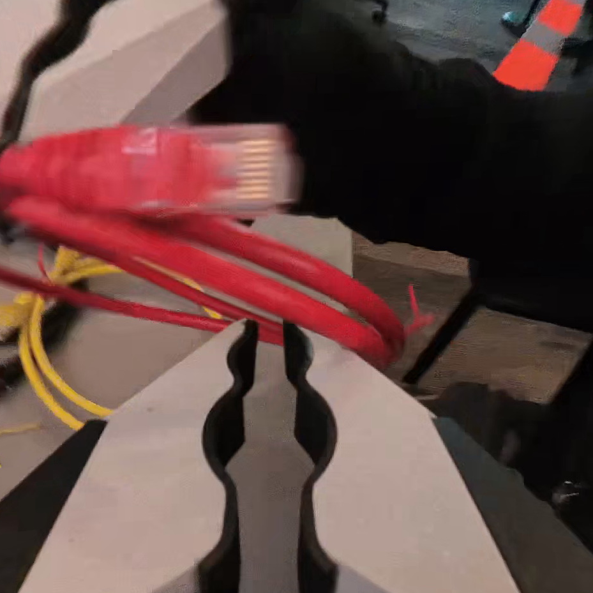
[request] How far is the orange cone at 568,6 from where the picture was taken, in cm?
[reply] Roughly 158.8 cm.
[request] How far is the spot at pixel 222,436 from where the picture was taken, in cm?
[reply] Roughly 9.5 cm.
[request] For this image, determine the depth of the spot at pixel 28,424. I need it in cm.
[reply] Roughly 29.9 cm.
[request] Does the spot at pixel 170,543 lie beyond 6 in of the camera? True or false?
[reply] False.
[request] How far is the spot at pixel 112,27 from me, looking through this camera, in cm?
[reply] Roughly 11.5 cm.
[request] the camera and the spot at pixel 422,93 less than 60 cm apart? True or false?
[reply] True.
